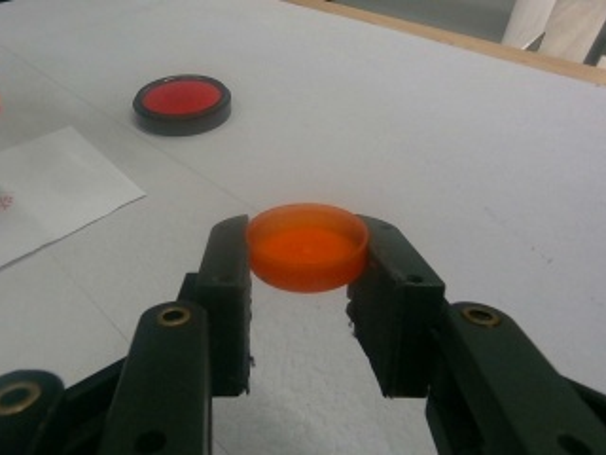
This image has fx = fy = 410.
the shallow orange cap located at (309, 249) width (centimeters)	3
